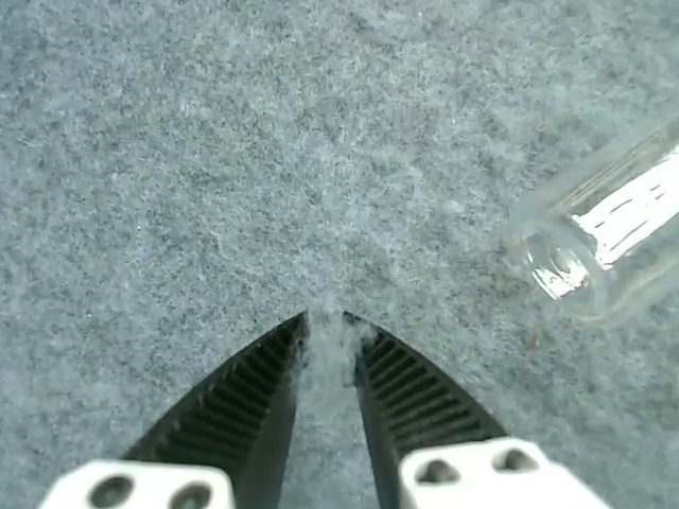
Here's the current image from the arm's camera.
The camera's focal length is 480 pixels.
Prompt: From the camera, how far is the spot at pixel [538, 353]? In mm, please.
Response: 144 millimeters

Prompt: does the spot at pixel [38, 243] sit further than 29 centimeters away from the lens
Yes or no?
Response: no

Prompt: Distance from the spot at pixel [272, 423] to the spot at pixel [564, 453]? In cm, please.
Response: 9.3 centimeters

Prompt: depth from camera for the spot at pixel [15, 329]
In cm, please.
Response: 15.3 centimeters

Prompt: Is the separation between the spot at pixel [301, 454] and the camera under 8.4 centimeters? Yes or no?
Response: no

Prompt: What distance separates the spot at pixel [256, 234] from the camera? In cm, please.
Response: 15.3 centimeters

